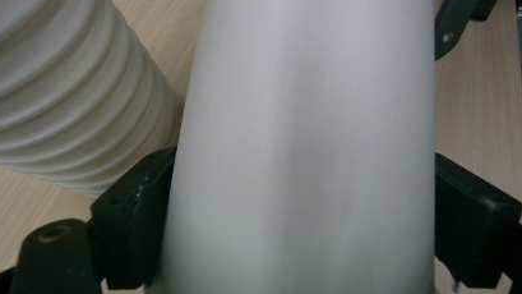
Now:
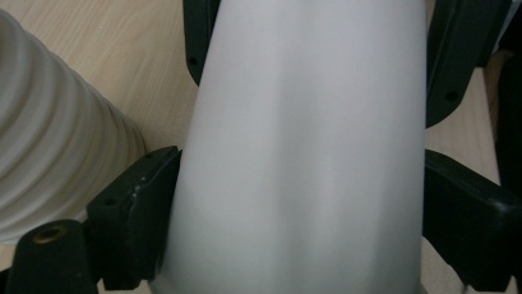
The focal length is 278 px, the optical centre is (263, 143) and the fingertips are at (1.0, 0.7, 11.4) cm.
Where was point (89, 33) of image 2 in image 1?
[143, 15]
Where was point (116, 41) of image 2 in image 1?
[167, 23]
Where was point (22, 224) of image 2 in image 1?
[76, 171]
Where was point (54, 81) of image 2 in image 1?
[126, 48]
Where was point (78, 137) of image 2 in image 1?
[137, 102]
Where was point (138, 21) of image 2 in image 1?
[188, 5]
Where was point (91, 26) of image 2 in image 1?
[145, 8]
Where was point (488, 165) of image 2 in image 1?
[520, 166]
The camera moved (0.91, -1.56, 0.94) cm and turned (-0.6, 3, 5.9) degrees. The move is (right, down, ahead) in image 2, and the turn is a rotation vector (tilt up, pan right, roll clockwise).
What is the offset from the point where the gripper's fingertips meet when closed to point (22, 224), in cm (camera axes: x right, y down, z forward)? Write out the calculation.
Same point in image 1: (76, 171)
Lens distortion: small
With the camera's turn undone = (76, 171) rotated by (0.6, -3, -5.9) degrees = (58, 190)
Parallax in x = 58 - 22 = 36 px
Pixels from centre = 58 - 263 = -205 px
Depth = (focal length · move right - pixels from centre · move ahead) / parallax = (278 · 0.91 - (-205) · 0.94) / 36 = (252.98 - (-192.7)) / 36 = 445.68 / 36 = 12.4 cm
Right of the camera ≈ -10.9 cm
Down from the camera ≈ 3.6 cm
Offset = (right, down, depth) - fingertips = (-10.9, 3.6, 12.4) - (1.0, 0.7, 11.4) = (-11.9, 2.9, 1.0) cm
Is that point where the fingertips would close? no
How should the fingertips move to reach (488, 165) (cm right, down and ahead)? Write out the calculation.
Same point in image 1: (520, 166)
Lens distortion: small
With the camera's turn undone = (520, 166) rotated by (0.6, -3, -5.9) degrees = (495, 138)
Parallax in y = 138 - 165 = -27 px
Pixels from centre = 138 - 143 = -5 px
Depth = (focal length · move down - pixels from centre · move ahead) / parallax = (278 · (-1.56) - (-5) · 0.94) / (-27) = (-433.68 - (-4.7)) / (-27) = -428.98 / (-27) = 15.9 cm
Right of the camera = (x - centre x) · depth / focal length = (488 - 263) · 15.9 / 278 = 12.9 cm
Down from the camera = (y - centre y) · depth / focal length = (165 - 143) · 15.9 / 278 = 1.3 cm
Offset = (right, down, depth) - fingertips = (12.9, 1.3, 15.9) - (1.0, 0.7, 11.4) = (11.9, 0.6, 4.5) cm
Is that point where the fingertips would close? no
